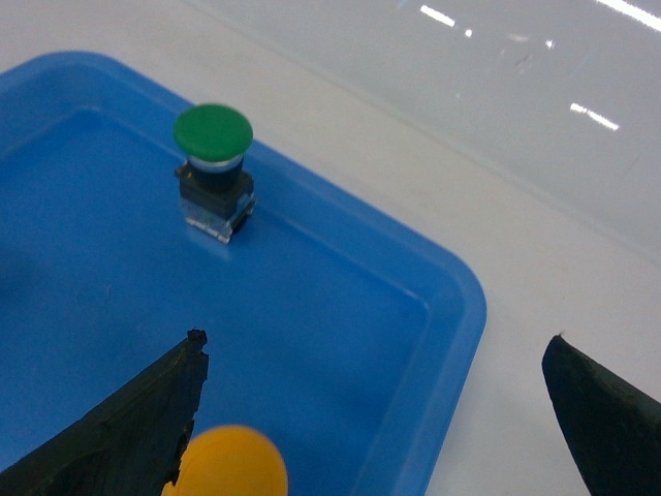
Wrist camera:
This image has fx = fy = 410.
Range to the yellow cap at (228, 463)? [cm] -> 12.8 cm
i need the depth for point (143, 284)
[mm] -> 231 mm
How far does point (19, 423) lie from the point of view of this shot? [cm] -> 18.5 cm
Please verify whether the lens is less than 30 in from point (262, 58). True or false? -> true
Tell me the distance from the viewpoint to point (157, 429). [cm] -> 7.8 cm
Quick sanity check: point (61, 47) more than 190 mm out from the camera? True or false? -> true
